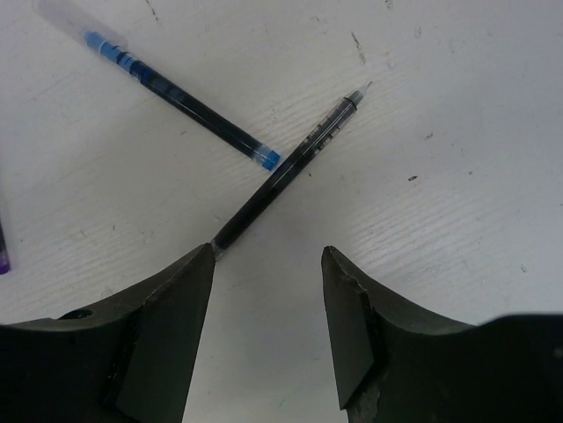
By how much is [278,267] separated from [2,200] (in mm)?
161

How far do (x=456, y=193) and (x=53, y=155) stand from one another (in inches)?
8.45

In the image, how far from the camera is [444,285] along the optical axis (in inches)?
7.06

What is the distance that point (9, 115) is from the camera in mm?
185

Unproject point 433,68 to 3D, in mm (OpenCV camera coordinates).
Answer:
(73, -71, 164)

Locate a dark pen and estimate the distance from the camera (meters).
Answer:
[281, 172], 0.173 meters

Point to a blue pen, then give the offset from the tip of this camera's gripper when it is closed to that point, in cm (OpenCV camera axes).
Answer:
(167, 84), offset (-5.0, -8.2, 2.1)

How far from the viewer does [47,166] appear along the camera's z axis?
188mm

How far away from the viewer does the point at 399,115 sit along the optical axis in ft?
0.553

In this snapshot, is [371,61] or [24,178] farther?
[24,178]

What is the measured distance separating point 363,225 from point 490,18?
0.370 ft

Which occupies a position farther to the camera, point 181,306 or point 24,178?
point 24,178

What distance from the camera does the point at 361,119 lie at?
170 millimetres

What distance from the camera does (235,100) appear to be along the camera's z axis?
0.571 ft

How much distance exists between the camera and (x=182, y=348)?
0.103 m

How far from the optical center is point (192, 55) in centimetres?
17.2

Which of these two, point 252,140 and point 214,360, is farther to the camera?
point 214,360

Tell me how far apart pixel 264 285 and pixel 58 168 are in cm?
13.0

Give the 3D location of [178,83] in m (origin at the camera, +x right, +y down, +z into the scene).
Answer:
(-0.053, -0.068, 0.174)
